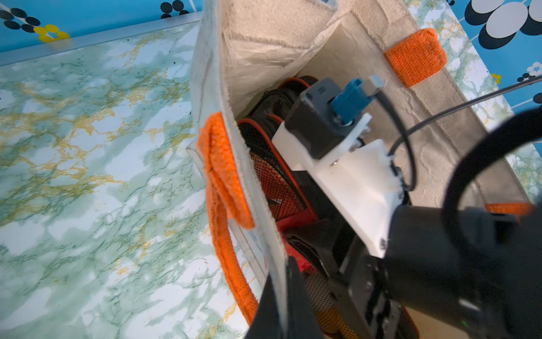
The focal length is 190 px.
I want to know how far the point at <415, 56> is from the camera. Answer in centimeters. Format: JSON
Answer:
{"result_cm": 15.4}
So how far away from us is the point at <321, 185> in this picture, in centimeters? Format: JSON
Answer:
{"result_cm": 10.9}
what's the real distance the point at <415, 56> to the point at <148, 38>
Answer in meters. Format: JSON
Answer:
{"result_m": 0.407}
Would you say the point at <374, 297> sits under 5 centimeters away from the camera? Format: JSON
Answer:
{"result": false}
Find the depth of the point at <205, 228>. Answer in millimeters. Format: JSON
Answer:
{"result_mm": 299}
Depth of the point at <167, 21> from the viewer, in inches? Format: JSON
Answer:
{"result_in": 14.0}
